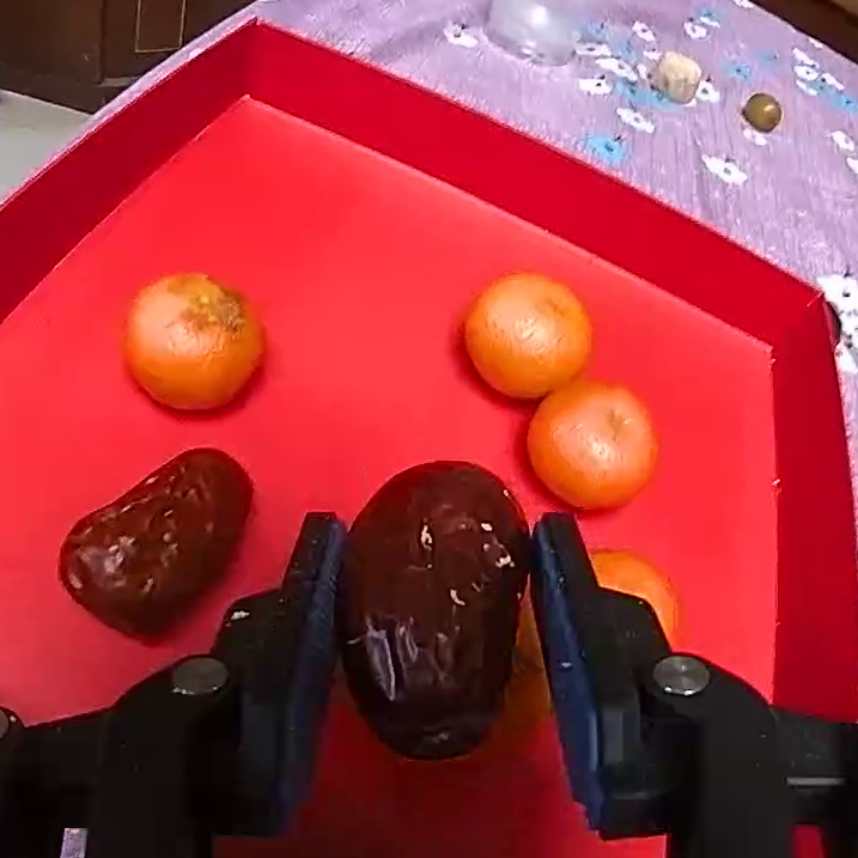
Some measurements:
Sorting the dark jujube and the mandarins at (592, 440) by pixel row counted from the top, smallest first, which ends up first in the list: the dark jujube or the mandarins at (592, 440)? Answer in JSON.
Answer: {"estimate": "the mandarins"}
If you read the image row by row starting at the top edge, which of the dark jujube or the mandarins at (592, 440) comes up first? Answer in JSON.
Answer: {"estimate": "the mandarins"}
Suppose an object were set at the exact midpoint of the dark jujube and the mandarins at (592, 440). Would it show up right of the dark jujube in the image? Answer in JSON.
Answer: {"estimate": "yes"}
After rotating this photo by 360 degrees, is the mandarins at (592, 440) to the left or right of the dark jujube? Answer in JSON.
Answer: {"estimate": "right"}
